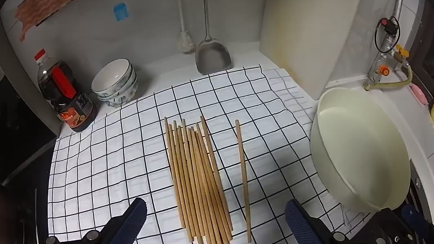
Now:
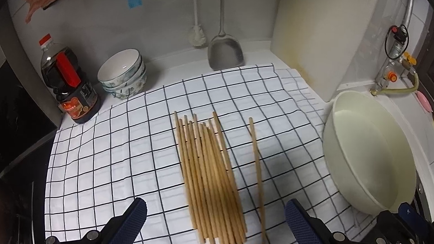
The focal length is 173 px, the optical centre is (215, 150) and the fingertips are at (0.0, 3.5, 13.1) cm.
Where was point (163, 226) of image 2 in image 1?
[154, 226]
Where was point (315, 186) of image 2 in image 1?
[302, 184]
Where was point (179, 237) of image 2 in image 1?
[170, 236]
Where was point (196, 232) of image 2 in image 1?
[184, 231]
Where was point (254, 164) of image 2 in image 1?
[239, 165]
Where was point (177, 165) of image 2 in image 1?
[167, 169]
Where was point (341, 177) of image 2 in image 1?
[328, 175]
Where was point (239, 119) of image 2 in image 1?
[226, 122]
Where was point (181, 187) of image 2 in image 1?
[171, 188]
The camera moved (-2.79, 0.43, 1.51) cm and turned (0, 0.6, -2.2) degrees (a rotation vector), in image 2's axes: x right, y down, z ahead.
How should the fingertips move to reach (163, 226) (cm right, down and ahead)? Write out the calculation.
Match in image 1: (154, 226)
Lens distortion: too large to triangulate
Depth ≈ 24.6 cm
Right of the camera ≈ -8.4 cm
Down from the camera ≈ 12.0 cm
Offset = (right, down, depth) - fingertips = (-8.4, 12.0, 24.6) - (0.0, 3.5, 13.1) = (-8.4, 8.5, 11.5) cm
If I closed now, would that point be between the fingertips? no
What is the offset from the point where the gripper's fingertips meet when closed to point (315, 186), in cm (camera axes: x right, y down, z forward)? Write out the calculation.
Match in image 1: (302, 184)
Lens distortion: too large to triangulate
Depth ≈ 27.1 cm
Right of the camera ≈ 18.1 cm
Down from the camera ≈ 6.5 cm
Offset = (right, down, depth) - fingertips = (18.1, 6.5, 27.1) - (0.0, 3.5, 13.1) = (18.1, 3.0, 14.0) cm
If I closed now, would that point be between the fingertips? no
